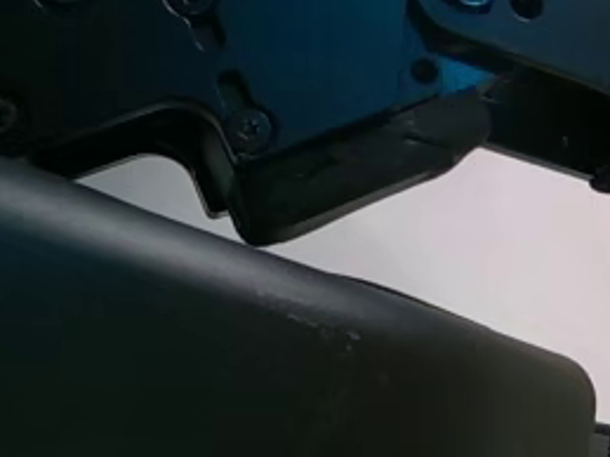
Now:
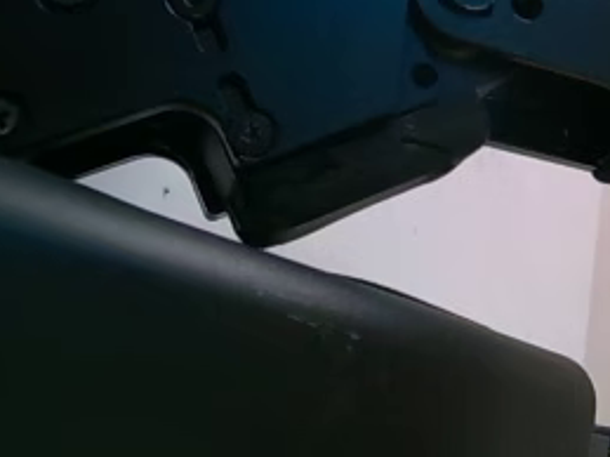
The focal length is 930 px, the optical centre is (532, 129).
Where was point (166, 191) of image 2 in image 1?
hidden
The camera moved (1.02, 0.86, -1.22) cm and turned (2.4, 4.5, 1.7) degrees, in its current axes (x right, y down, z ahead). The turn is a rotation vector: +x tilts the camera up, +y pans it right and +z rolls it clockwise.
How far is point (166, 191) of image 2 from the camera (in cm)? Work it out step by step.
In image 1: hidden, so can't triangulate
Depth ~ 23.3 cm
